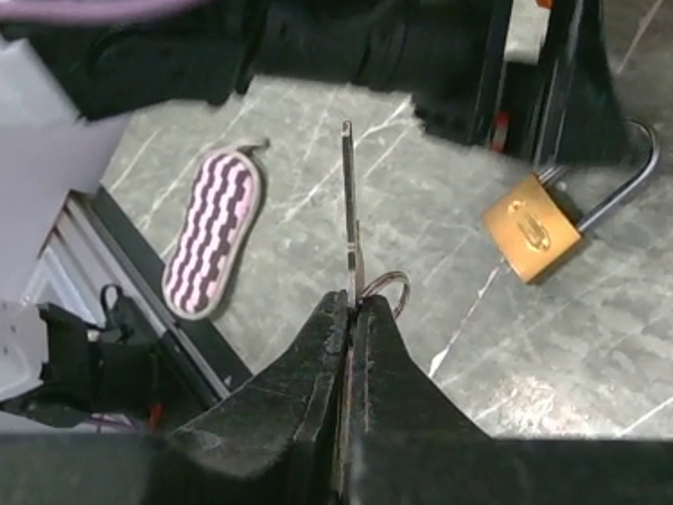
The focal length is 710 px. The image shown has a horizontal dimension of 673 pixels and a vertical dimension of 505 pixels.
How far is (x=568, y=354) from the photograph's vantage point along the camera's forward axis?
16.01 inches

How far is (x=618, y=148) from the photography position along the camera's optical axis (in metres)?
0.350

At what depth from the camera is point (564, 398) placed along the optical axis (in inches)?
15.91

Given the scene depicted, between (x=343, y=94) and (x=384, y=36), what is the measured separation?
0.888ft

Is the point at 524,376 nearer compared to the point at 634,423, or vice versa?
the point at 634,423

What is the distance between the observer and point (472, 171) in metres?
0.476

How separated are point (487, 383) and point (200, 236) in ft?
1.031

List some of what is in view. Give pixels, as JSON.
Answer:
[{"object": "thin key", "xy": [350, 207]}]

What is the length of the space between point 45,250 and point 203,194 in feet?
1.054

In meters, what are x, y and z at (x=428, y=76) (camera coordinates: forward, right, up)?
(0.329, 0.043, 0.083)

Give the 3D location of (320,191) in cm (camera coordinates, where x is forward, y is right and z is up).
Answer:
(57.4, -1.3, 5.0)

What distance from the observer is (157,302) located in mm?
700

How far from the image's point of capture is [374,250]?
1.718 ft

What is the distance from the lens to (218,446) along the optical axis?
0.073 meters

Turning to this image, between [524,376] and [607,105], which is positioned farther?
[524,376]

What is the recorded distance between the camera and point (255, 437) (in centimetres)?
7.7

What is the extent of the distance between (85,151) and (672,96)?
2.175 ft

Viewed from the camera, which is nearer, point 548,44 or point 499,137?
point 548,44
